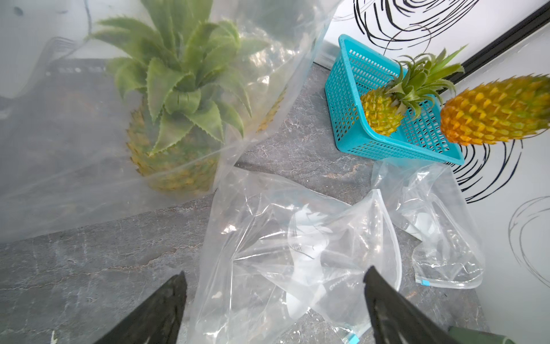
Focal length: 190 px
Which vertical way does the arm shift, in its camera's picture, to aim straight at the pineapple at [499, 111]? -> up
is the bag at [293, 246] more right than the gripper fingers
(yes/no) -> yes
left shift needed to align gripper with the pineapple at [499, 111]? (yes/no) -> no
How deep is the bag at [293, 246] relative to the fingertips, in the gripper's pointing direction? Use centimeters. -> about 16.3 cm
How far ahead of your fingertips is the pineapple at [499, 111], counting only the way the gripper faces? Use centimeters. -> about 23.5 cm
